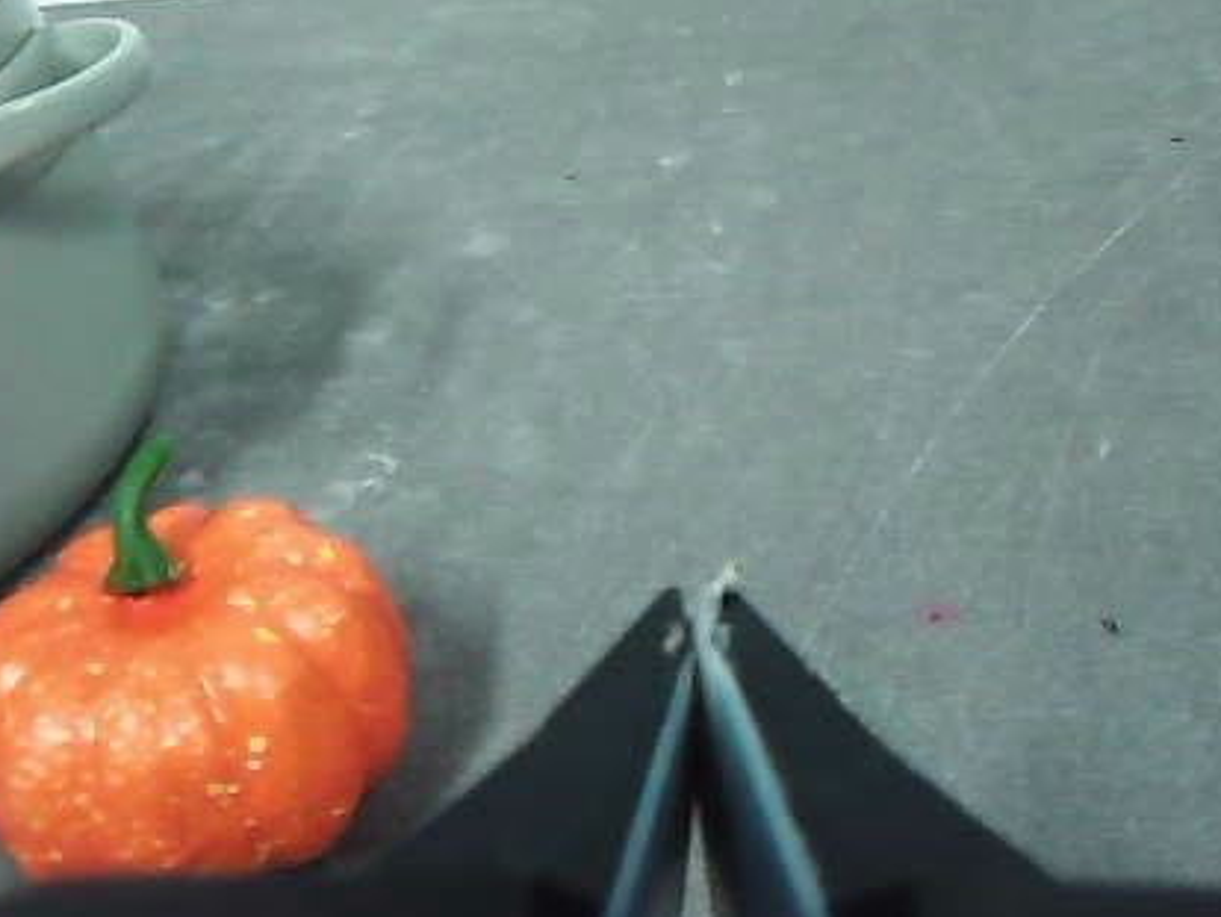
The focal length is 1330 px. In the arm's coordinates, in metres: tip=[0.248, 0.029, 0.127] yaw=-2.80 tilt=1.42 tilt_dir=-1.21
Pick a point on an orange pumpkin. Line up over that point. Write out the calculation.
Orange pumpkin: at (187, 700)
Going straight down, the gripper lands: below the picture
Gap right in the picture ~ -0.097 m
Gap up in the picture ~ 0.071 m
Picture right, in the arm's axes = (cos(yaw), sin(yaw)) = (cos(-2.80), sin(-2.80)) = (-0.942, -0.335)
Picture up, in the arm's axes = (-sin(yaw), cos(yaw)) = (0.335, -0.942)
Move = gap right * picture right + gap up * picture up = -0.097 * (-0.942, -0.335) + 0.071 * (0.335, -0.942) = (0.115, -0.034) m
Goal = tip + move = (0.248, 0.029) + (0.115, -0.034) = (0.363, -0.005) m
Distance to move = sqrt(0.115**2 + (-0.034)**2) = 0.120 m
Lined up before moving (within 0.02 m)? 0.120 >= 0.02, so no
